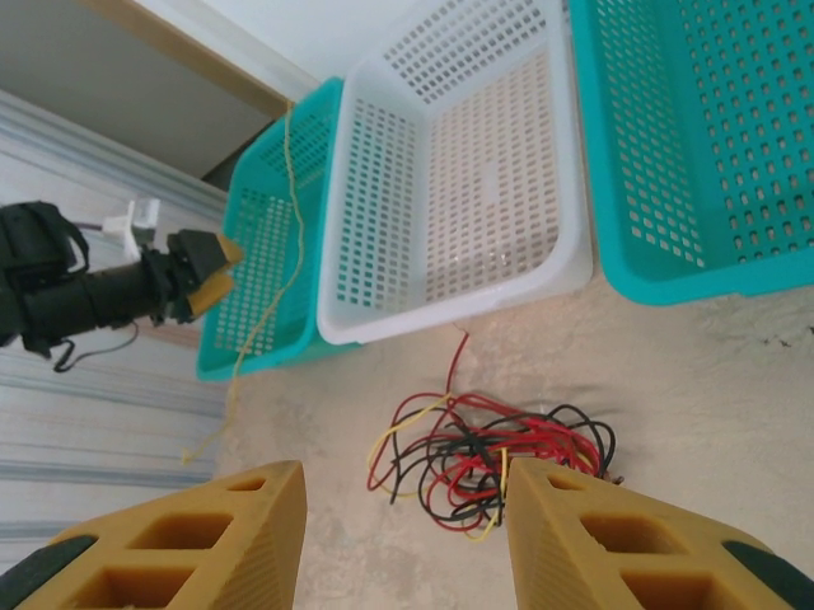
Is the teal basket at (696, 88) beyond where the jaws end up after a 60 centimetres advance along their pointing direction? No
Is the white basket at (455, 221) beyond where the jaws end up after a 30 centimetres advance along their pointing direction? Yes
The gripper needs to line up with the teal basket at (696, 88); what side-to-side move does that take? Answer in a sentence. Taken left-right from the claw, the teal basket at (696, 88) is located 0.218 metres right.
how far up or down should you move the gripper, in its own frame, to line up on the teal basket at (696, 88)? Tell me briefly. It's 0.048 metres up.
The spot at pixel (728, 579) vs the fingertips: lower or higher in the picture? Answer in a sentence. In the picture, the spot at pixel (728, 579) appears lower than the fingertips.
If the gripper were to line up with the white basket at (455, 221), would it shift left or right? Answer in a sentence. To bring the tool in line with the white basket at (455, 221), nudge it right.
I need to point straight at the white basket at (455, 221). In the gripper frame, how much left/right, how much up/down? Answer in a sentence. It's 0.048 metres right and 0.088 metres down in the gripper's frame.
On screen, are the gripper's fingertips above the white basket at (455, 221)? No.
